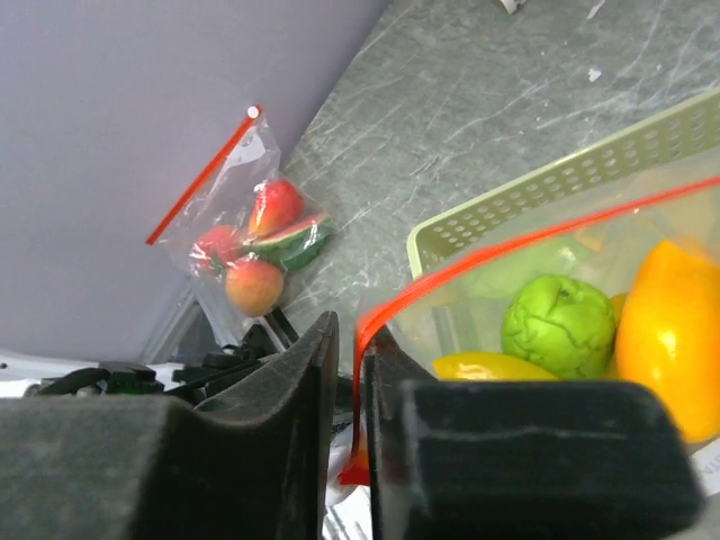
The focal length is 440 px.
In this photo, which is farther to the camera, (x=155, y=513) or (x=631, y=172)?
(x=631, y=172)

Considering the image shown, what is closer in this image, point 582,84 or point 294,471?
point 294,471

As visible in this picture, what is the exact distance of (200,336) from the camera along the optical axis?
72.4cm

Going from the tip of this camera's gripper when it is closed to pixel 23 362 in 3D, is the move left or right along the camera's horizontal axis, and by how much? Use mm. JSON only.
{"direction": "left", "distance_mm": 317}

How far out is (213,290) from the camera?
23.23 inches

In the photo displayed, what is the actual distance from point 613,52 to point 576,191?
0.155 metres

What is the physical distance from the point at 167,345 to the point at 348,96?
0.511m

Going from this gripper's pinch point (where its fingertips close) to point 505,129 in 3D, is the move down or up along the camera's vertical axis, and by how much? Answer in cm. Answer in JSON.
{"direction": "up", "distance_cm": 16.1}

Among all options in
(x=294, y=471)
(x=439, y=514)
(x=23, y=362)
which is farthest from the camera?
(x=23, y=362)

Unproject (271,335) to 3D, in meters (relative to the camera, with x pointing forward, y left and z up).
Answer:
(0.608, 0.133, -0.095)

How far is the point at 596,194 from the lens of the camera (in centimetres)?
37.3

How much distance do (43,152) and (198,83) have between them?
0.199 m

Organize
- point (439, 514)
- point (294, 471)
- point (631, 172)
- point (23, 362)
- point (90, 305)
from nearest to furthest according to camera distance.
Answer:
point (439, 514) → point (294, 471) → point (631, 172) → point (23, 362) → point (90, 305)

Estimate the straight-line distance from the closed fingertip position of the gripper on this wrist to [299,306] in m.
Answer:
0.451

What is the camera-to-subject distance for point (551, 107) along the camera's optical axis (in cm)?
44.1

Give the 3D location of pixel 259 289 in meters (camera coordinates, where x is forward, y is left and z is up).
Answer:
(0.564, 0.139, -0.029)

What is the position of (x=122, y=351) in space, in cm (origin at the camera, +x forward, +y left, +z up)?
(76.6, 43.0, -14.8)

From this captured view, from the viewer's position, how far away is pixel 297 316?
1.932ft

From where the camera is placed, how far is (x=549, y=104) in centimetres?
44.3

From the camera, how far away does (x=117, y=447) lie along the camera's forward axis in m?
0.032

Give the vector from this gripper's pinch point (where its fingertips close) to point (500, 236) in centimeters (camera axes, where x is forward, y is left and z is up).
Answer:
(26.2, -12.6, 4.5)

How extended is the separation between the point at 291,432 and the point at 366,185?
0.511m

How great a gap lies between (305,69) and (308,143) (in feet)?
0.346

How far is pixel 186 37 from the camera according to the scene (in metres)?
0.525

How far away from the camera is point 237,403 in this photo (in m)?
0.079

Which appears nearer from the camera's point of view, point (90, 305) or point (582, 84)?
point (582, 84)
